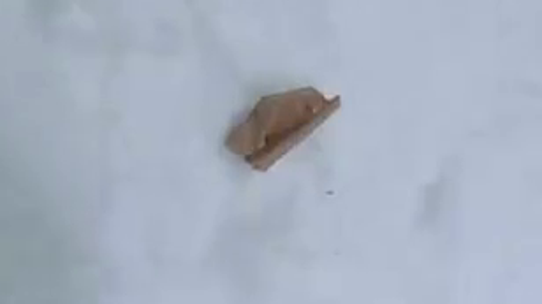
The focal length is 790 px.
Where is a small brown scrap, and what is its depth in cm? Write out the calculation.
Location: (282, 129)
Edges: (238, 156), (316, 89)
Size in pixels = √((316 − 238)² + (156 − 89)²) = 103 px
Physical size ≈ 2.2 cm
Depth = focal length × physical size / size in pixels = 790 × 2.2 / 103 = 16.9 cm
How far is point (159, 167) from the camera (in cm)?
17.1
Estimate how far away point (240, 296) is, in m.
0.172
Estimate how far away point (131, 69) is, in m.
0.170
